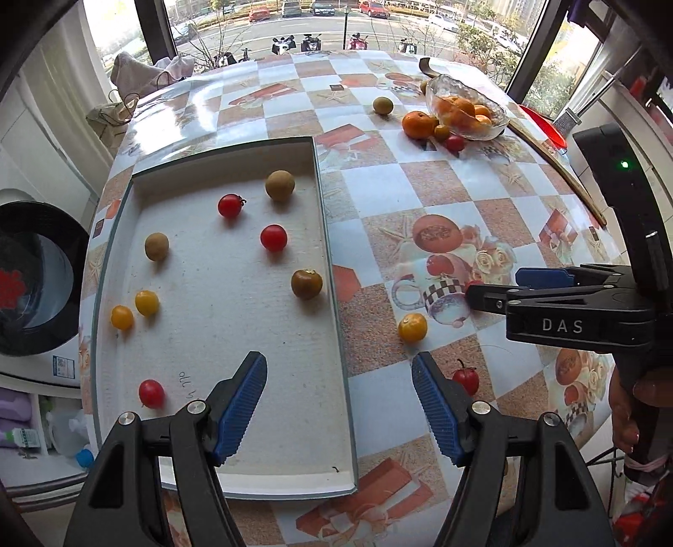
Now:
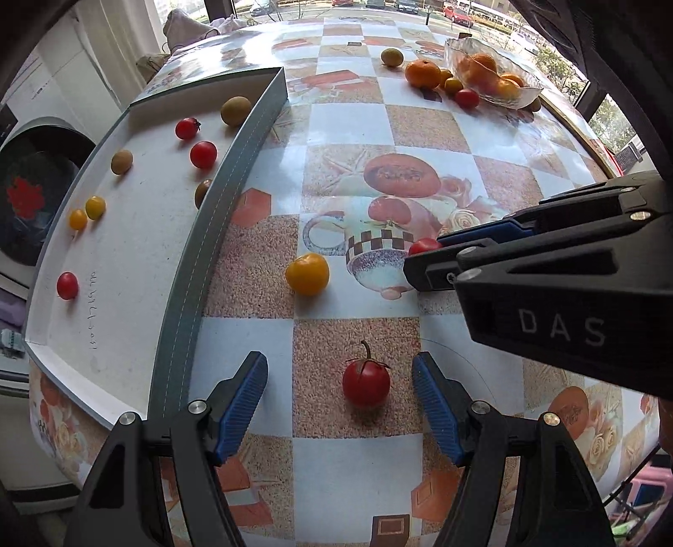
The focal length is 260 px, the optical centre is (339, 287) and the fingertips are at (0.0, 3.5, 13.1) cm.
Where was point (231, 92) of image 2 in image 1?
[257, 161]
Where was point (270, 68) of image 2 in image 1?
[299, 136]
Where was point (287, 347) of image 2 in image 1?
[410, 380]
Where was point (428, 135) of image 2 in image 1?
[440, 191]
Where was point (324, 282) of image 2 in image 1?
[425, 331]
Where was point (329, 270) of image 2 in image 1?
[427, 323]
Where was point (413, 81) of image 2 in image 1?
[412, 134]
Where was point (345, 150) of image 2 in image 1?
[392, 219]
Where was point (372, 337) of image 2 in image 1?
[455, 354]
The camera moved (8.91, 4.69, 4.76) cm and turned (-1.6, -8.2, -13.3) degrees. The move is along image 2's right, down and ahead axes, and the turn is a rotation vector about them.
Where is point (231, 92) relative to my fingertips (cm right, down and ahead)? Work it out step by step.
Match in image 1: (257, 161)
Lens distortion: too large to triangulate
Estimated depth ~ 18.5 cm
Right of the camera ~ -10.6 cm
Down from the camera ~ -19.2 cm
From the fingertips = (right, down, depth) - fingertips = (-10.6, -19.2, 18.5) - (0.0, 3.5, 13.1) = (-10.6, -22.7, 5.4) cm
Between the fingers? no
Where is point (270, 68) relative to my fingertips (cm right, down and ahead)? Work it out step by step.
Match in image 1: (299, 136)
Lens distortion: too large to triangulate
Estimated depth ~ 16.5 cm
Right of the camera ~ -6.1 cm
Down from the camera ~ -19.7 cm
From the fingertips = (right, down, depth) - fingertips = (-6.1, -19.7, 16.5) - (0.0, 3.5, 13.1) = (-6.1, -23.2, 3.4) cm
Between the fingers? no
